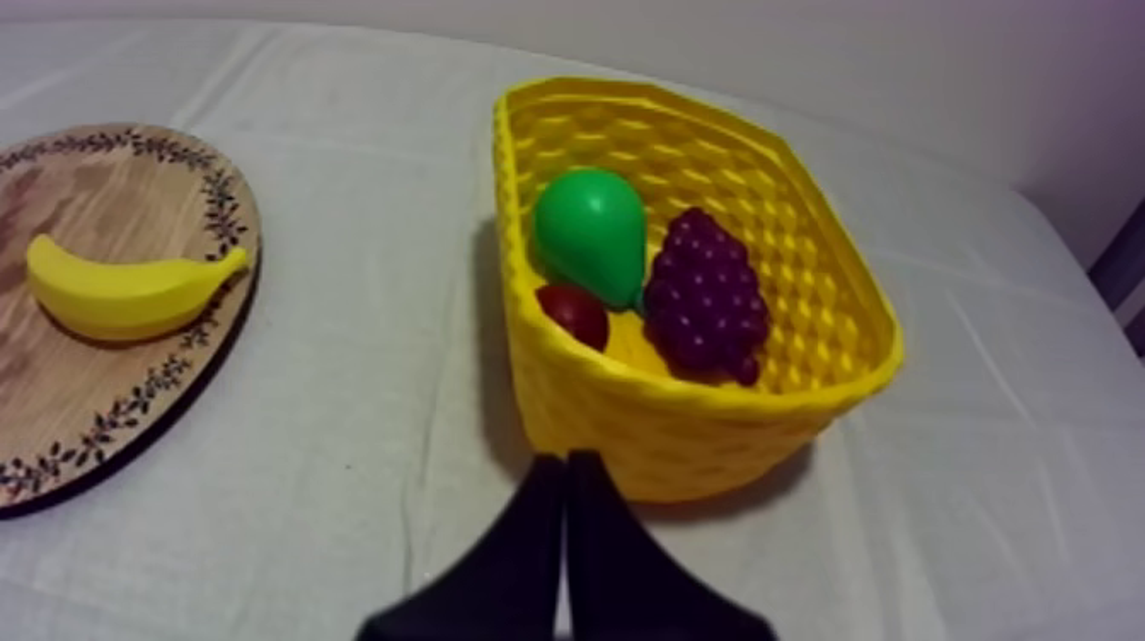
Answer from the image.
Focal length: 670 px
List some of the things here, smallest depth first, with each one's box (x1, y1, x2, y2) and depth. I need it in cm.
1. round wooden board: [0, 124, 261, 517], 23.8 cm
2. yellow toy banana: [26, 235, 247, 341], 24.9 cm
3. dark red toy fruit: [537, 285, 610, 353], 31.1 cm
4. yellow basket: [494, 78, 903, 501], 31.5 cm
5. purple grape bunch: [644, 206, 770, 387], 34.0 cm
6. green toy pear: [533, 169, 646, 309], 34.2 cm

